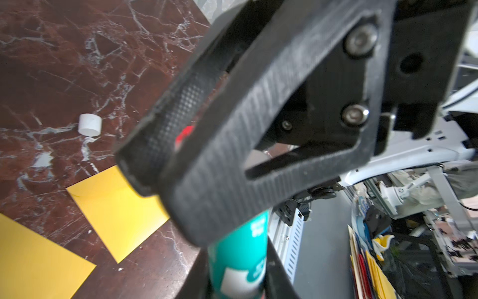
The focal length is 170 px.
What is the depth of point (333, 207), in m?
0.648
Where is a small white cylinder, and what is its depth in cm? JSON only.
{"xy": [90, 120], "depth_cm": 23.2}
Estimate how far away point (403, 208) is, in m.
1.179
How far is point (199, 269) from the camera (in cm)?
6.4
